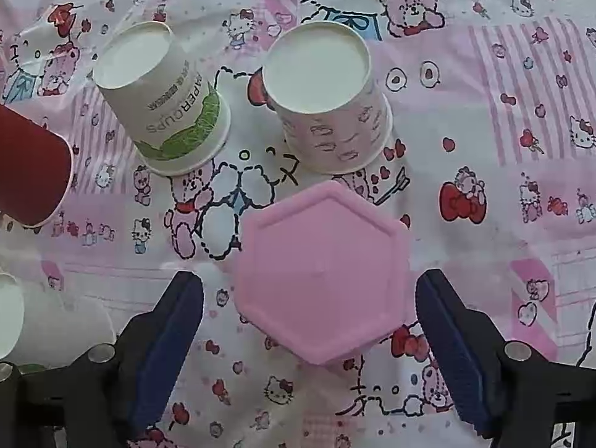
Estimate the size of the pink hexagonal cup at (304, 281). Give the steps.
Actual span ≈ 4.9 cm
Endpoints: (237, 310), (408, 239)
Span in the image = sqrt((408 - 237)^2 + (310 - 239)^2) = 185 px
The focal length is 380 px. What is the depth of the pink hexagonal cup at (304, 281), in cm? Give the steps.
Distance = focal length * actual span / span in the image = 380 * 4.9 / 185 = 10.1 cm
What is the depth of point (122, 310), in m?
0.220
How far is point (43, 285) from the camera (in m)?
0.236
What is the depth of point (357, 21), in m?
0.254
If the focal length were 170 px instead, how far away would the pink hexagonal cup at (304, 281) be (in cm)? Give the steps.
Distance = focal length * actual span / span in the image = 170 * 4.9 / 185 = 4.5 cm
